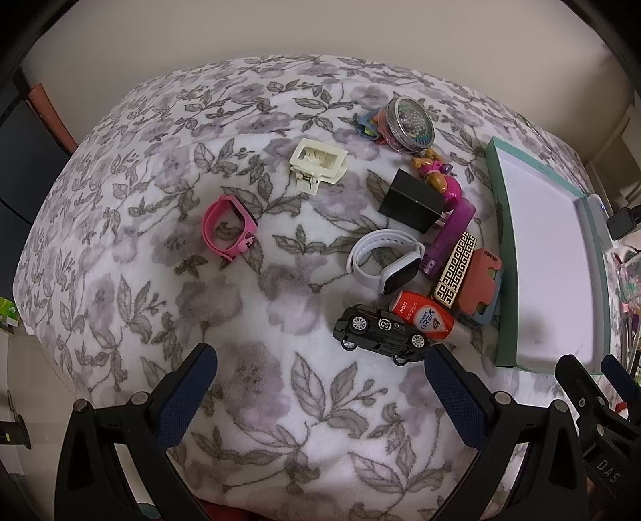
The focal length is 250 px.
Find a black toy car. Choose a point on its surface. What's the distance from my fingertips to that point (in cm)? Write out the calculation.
Where the fingertips would meet: at (319, 339), depth ~ 13.1 cm
Black toy car: at (380, 340), depth ~ 16.1 cm
Ahead = object depth - fingertip depth = 16.1 - 13.1 = 3.0 cm
Right of the fingertips ~ 4.2 cm
Down from the fingertips ~ 0.9 cm
Total distance = sqrt(ahead**2 + right**2 + down**2) = sqrt(3.0**2 + 4.2**2 + 0.9**2) = 5.2 cm
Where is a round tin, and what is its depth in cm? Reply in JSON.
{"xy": [409, 124], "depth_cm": 22.0}
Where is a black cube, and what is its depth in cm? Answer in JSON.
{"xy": [413, 199], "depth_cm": 18.6}
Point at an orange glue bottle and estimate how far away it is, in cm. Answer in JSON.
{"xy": [422, 316], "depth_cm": 17.3}
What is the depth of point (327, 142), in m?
0.260
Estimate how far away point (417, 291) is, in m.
0.199
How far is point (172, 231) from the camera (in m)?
0.225
